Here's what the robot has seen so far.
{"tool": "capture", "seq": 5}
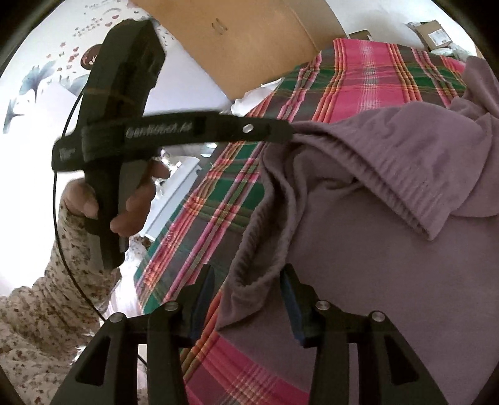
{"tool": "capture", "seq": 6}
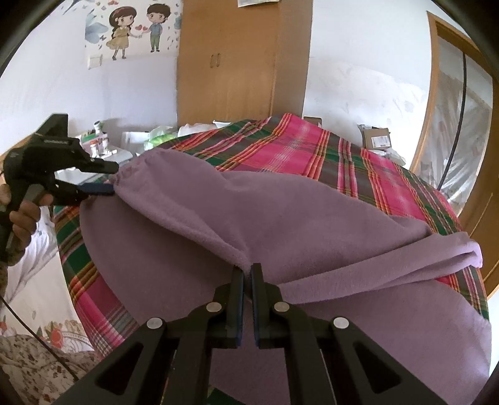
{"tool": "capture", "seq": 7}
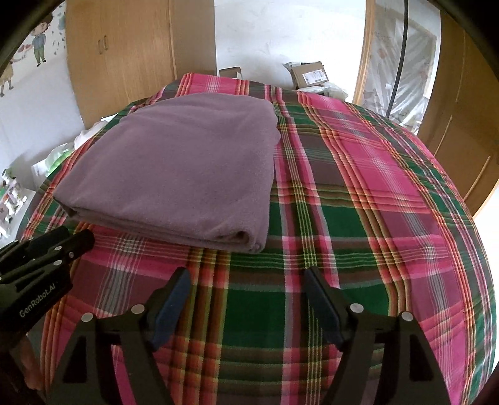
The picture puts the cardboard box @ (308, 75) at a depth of 33.3 inches.
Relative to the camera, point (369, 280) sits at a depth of 4.6 inches.
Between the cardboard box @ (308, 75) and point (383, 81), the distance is 31.6 inches.
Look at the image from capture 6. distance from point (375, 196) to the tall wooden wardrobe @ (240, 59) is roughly 41.2 inches
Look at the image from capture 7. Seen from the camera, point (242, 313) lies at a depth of 4.3 inches.
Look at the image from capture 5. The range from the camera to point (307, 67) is 13.3 inches.
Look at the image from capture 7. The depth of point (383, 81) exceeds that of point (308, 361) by 34.0 inches.
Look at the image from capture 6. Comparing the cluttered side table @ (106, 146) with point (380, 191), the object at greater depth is the cluttered side table @ (106, 146).
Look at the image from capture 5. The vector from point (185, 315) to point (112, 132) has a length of 3.9 inches.
